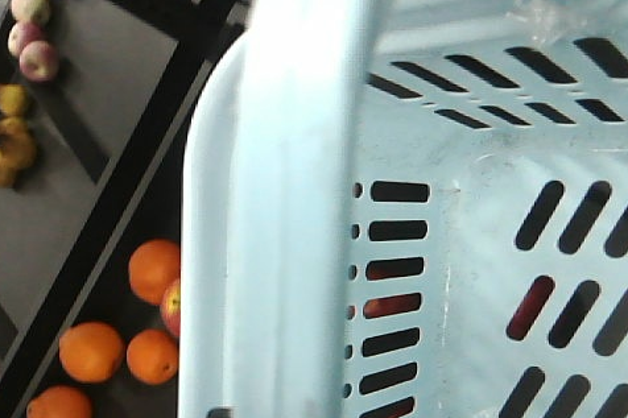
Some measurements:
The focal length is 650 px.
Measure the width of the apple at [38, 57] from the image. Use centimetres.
~7.7 cm.

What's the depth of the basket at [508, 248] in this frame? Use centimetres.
~29.1 cm.

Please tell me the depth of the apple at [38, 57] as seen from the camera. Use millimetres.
~1347 mm.

